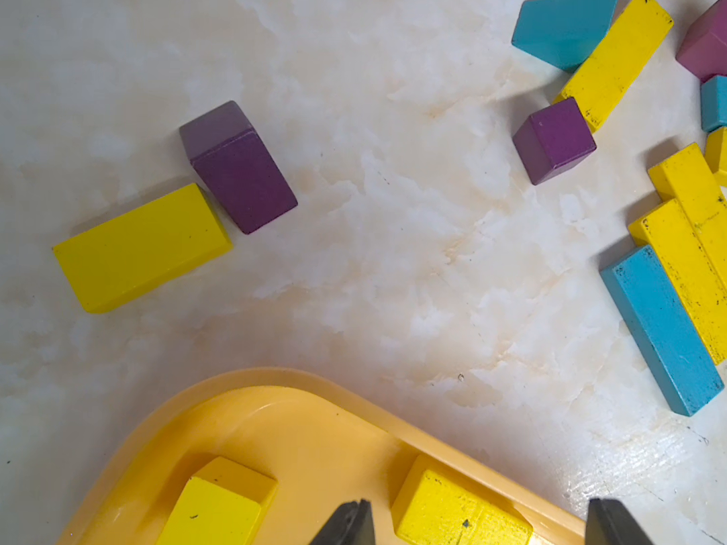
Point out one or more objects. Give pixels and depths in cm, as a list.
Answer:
- purple block [235, 168]: 22.0 cm

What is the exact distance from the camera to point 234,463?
220 millimetres

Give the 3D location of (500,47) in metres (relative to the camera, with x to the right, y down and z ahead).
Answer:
(0.080, -0.123, 0.252)

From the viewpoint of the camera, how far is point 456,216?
0.24 meters

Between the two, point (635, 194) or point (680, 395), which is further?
point (635, 194)

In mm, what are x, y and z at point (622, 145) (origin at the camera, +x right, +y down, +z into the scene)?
(157, -73, 247)

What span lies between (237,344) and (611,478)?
207 mm

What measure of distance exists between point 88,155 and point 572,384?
0.851 ft

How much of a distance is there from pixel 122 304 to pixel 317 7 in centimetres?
16.7

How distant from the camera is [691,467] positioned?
0.736 feet

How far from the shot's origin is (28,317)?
0.770 feet

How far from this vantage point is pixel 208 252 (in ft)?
0.73

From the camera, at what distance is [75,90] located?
0.808ft

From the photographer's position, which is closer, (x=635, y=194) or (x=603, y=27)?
(x=603, y=27)

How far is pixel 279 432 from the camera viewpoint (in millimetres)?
224

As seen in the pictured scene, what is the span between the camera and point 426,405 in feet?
0.75

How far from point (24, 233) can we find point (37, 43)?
0.269ft

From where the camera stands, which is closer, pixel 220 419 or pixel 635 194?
pixel 220 419
